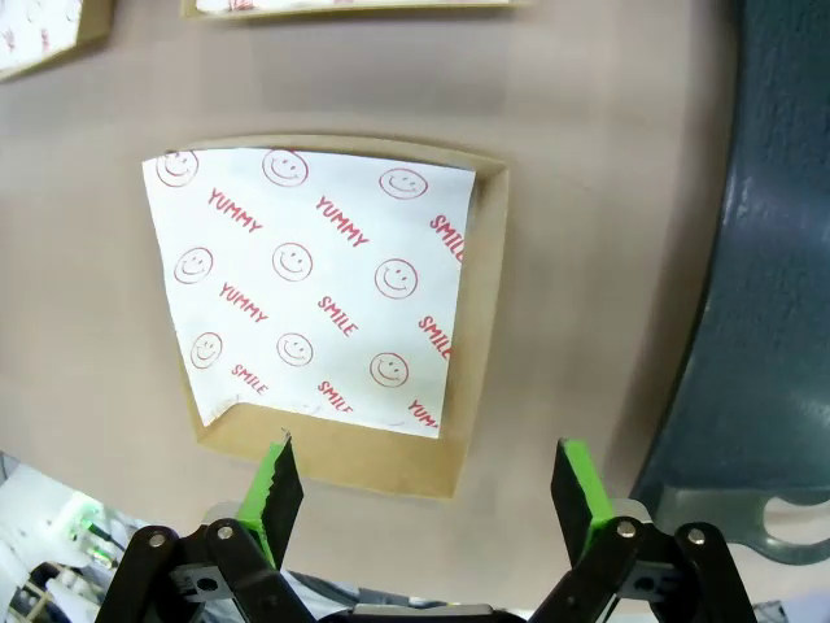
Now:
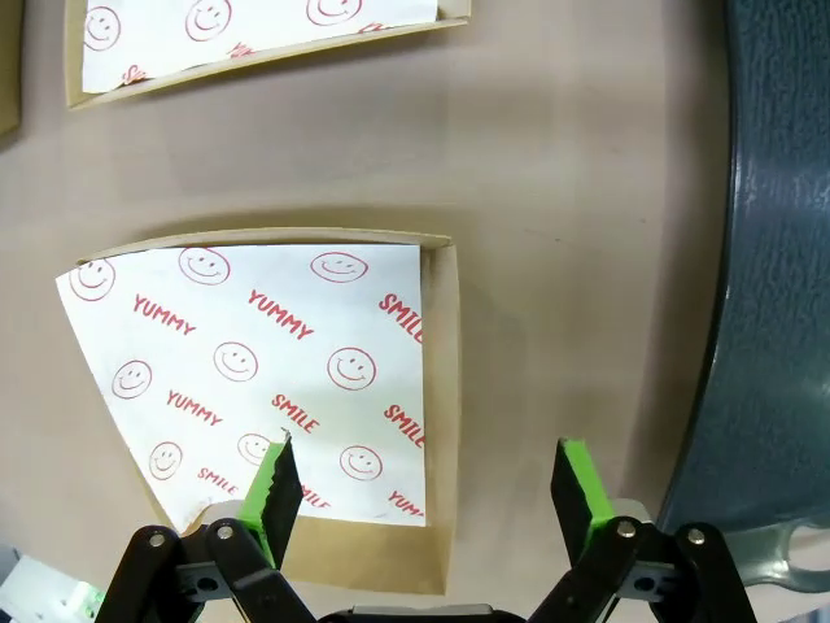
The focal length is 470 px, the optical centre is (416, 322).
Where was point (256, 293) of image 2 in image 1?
[324, 200]
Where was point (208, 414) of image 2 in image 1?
[255, 310]
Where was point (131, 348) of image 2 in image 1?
[199, 237]
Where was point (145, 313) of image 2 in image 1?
[218, 207]
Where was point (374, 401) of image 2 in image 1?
[411, 311]
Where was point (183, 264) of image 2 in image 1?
[266, 164]
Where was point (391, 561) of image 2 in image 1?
[402, 467]
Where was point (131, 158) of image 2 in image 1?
[222, 74]
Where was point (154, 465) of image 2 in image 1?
[196, 353]
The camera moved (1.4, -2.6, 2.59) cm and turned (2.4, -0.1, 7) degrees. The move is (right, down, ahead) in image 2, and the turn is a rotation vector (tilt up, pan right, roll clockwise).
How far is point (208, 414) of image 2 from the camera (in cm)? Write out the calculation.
In image 1: (255, 310)
Lens distortion: too large to triangulate
Depth by eye ≈ 17.9 cm
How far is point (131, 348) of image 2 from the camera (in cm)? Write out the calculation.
In image 1: (199, 237)
Lens distortion: too large to triangulate
Depth by eye ≈ 14.9 cm
